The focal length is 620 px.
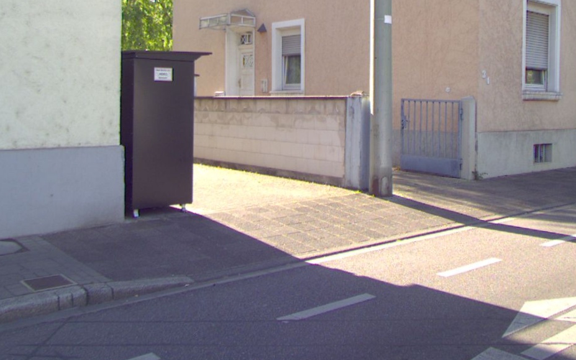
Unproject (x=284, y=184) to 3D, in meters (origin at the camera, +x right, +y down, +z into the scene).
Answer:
(-0.06, 0.06, 10.20)

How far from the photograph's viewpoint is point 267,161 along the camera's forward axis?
11.7 metres

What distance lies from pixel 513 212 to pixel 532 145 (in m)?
4.88

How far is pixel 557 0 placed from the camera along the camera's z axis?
14007 millimetres

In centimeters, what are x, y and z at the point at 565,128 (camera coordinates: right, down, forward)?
(644, -116, 1444)

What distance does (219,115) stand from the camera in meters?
12.9

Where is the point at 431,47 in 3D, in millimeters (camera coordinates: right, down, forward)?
(3022, -2675, 12830)

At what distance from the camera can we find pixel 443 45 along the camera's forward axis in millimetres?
12603

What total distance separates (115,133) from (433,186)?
581cm

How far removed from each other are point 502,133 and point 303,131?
4.42 metres

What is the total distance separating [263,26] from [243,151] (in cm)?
569

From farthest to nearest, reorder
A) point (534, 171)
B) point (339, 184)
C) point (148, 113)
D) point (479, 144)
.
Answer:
1. point (534, 171)
2. point (479, 144)
3. point (339, 184)
4. point (148, 113)

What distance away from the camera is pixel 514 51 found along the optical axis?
12.8 m

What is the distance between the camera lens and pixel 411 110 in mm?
13261

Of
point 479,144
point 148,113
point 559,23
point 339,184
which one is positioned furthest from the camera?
point 559,23

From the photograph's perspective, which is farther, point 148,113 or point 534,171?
point 534,171

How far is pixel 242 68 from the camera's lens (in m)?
18.3

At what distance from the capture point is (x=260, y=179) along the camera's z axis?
10.7 metres

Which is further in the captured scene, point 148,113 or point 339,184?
point 339,184

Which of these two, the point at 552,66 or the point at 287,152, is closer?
the point at 287,152

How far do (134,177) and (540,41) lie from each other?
34.4ft

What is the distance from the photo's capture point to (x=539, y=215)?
893cm

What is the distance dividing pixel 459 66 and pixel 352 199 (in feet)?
15.8
